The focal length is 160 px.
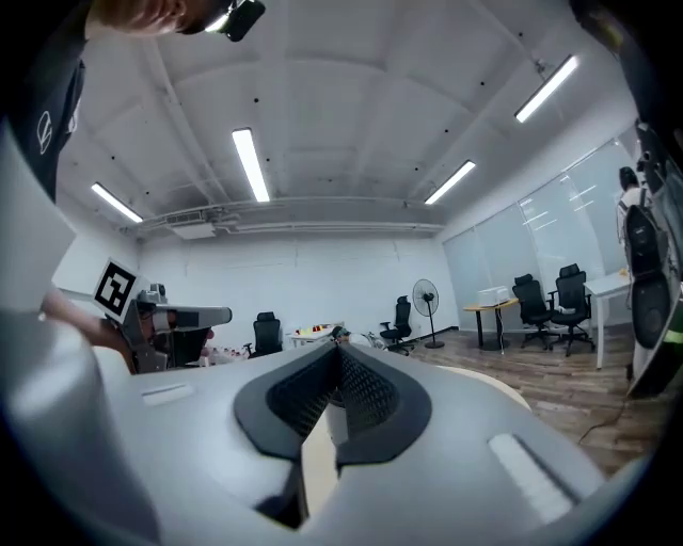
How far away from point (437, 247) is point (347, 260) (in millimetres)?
2779

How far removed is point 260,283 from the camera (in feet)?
10.502

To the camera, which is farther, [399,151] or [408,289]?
[408,289]

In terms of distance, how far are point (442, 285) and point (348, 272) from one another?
2658 mm

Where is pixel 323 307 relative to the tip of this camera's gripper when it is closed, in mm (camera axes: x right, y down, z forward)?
(-347, 825, 3223)

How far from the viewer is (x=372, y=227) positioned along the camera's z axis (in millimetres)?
3568

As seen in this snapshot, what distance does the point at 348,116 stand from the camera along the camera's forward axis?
2.016 metres

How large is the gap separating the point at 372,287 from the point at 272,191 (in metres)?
3.176

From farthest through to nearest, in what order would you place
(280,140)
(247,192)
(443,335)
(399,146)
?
(443,335) → (247,192) → (399,146) → (280,140)

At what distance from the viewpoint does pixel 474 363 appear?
1729 mm

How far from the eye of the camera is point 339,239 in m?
3.822

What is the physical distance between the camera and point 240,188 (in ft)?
9.294

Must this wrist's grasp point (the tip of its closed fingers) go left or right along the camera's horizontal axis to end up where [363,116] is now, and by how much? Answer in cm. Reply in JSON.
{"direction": "right", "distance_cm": 37.3}

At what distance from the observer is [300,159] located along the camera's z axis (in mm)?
2728

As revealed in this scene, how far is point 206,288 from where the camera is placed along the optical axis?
2.910 metres

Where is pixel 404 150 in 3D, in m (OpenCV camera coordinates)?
(1.310, -2.351, 2.740)

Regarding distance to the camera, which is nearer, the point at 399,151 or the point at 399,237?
the point at 399,151

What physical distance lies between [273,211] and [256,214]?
410mm

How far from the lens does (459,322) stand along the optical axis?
3.614m

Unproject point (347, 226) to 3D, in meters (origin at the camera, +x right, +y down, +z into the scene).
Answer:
(0.144, -0.848, 3.380)

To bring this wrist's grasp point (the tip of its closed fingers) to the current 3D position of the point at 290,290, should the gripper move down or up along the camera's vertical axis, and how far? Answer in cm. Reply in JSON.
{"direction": "down", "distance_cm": 46.2}

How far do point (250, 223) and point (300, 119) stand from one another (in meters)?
2.416

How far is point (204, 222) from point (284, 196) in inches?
72.49

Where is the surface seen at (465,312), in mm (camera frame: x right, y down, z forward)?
(3184, 1194, 3410)

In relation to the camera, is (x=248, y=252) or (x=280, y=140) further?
(x=248, y=252)

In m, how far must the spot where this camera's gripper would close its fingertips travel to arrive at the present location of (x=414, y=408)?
0.066

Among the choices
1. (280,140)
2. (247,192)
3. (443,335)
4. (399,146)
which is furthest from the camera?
(443,335)
